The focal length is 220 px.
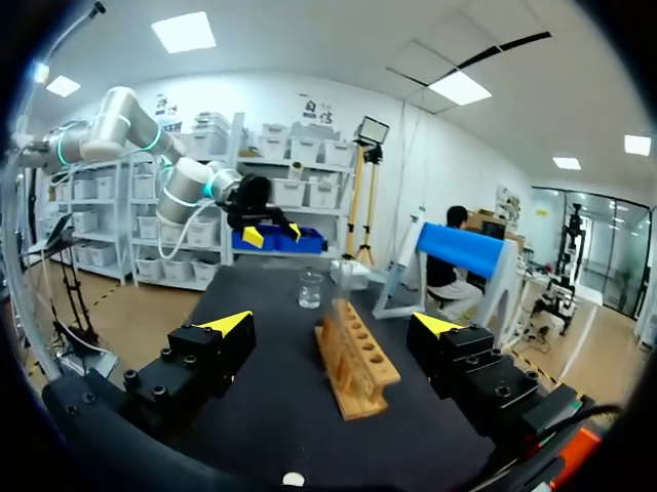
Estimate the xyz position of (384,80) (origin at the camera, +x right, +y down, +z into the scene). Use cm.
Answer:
(63.7, -195.2, 208.4)

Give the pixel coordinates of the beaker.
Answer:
(309, 289)

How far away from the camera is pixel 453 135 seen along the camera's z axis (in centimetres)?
285.4

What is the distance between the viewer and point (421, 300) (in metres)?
0.57

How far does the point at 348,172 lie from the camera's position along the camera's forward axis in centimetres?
201.7

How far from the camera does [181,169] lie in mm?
412

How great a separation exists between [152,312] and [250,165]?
1.79 meters

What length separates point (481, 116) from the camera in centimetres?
223.8

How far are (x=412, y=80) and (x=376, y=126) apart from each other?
106.7cm

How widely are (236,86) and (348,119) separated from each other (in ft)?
4.90

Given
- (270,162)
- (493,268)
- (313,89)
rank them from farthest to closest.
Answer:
(313,89) > (270,162) > (493,268)

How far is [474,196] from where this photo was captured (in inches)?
124.51

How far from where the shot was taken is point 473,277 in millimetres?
2872

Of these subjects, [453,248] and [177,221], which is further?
[177,221]

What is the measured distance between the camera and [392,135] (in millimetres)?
2597

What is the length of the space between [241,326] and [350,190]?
2.31 metres

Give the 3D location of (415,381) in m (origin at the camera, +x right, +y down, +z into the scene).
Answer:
(0.149, 0.257, 0.307)

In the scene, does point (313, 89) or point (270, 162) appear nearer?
point (270, 162)
